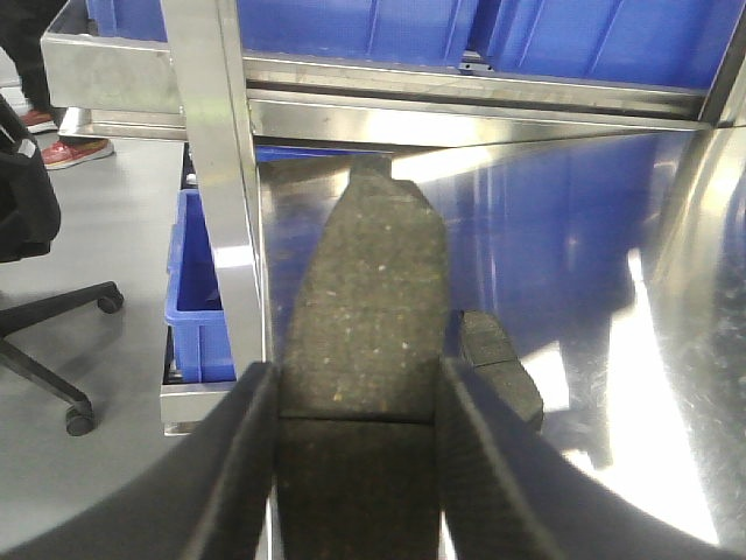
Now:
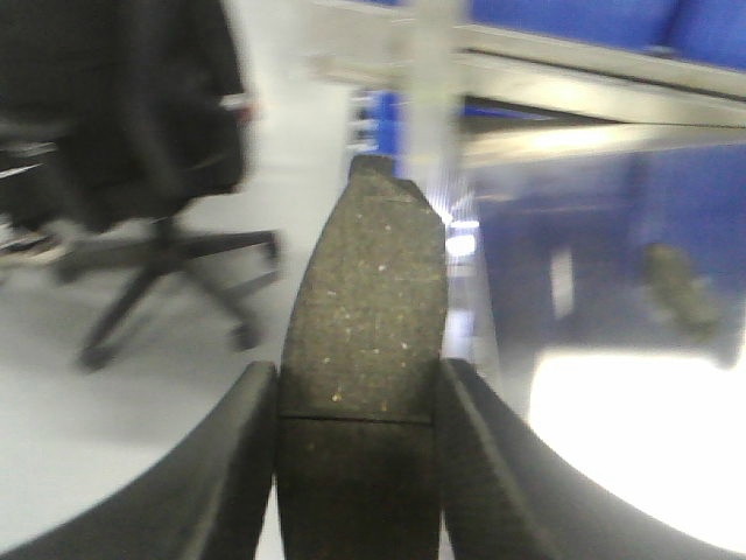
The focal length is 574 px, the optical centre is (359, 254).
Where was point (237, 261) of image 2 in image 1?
[69, 324]
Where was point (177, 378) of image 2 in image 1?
[3, 484]
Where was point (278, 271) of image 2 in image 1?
[120, 326]
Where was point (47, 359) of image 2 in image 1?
out of view
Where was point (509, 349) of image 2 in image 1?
hidden
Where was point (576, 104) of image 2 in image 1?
[388, 133]
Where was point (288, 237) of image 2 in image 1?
[128, 288]
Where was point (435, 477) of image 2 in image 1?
on the gripper
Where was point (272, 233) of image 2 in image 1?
[108, 286]
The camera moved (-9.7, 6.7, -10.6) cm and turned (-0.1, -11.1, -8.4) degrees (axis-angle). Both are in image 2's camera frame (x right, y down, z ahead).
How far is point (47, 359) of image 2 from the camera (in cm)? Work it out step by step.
In image 1: out of view, so can't triangulate
Depth by eye ≈ 142.9 cm
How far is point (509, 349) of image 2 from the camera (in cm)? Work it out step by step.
In image 1: hidden, so can't triangulate
Depth by eye ≈ 42.6 cm
